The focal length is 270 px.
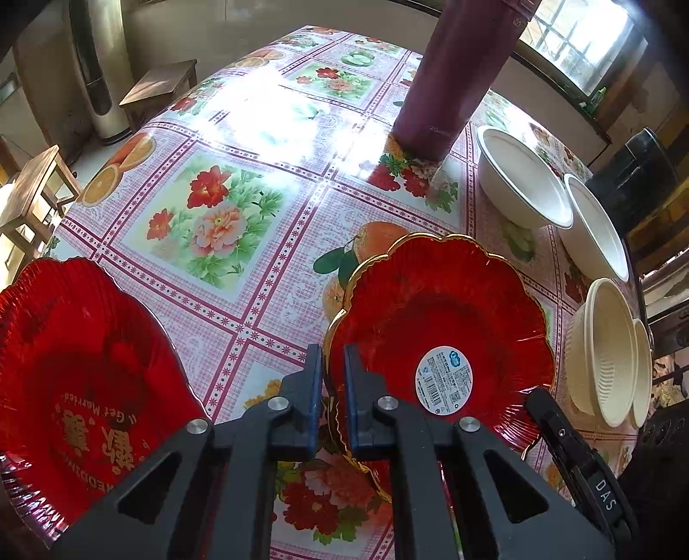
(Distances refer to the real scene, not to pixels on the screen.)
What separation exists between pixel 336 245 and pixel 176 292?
10.5cm

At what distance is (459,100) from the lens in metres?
0.163

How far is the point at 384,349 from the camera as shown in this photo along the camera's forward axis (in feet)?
0.483

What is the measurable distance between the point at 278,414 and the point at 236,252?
0.365ft

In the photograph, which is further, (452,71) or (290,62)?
(290,62)

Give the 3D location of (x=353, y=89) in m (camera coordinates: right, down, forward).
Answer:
(0.027, -0.235, 0.261)

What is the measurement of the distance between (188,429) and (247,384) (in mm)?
67

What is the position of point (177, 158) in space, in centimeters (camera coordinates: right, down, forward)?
(-12.7, -10.2, 17.5)

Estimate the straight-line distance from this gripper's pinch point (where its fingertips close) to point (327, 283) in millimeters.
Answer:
45

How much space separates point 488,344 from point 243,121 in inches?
10.88

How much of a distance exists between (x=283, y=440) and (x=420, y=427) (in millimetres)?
40

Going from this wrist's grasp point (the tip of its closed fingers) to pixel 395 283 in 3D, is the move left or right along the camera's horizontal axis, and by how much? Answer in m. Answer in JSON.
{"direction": "right", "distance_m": 0.037}

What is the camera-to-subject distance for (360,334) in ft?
0.467

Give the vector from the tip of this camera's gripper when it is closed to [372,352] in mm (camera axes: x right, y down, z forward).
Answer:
(24, 5, 14)

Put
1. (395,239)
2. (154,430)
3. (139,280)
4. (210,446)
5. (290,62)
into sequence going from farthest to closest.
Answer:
(290,62) > (395,239) > (139,280) > (154,430) > (210,446)

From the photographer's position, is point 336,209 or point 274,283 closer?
point 274,283

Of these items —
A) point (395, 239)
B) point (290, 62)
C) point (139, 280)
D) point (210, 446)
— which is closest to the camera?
point (210, 446)

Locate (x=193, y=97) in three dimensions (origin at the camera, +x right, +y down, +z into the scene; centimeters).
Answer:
(-14.8, -20.0, 20.7)

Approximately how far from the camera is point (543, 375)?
5.12 inches

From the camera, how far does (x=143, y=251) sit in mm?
144

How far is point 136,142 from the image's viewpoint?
172mm

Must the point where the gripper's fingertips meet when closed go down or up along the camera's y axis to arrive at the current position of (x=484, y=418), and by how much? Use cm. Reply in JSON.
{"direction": "down", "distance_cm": 5.5}

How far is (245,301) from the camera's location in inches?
5.75

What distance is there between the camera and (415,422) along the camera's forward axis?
0.069 meters

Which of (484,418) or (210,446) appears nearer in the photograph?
(210,446)

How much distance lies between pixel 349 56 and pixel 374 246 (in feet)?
1.196

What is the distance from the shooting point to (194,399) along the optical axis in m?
0.117
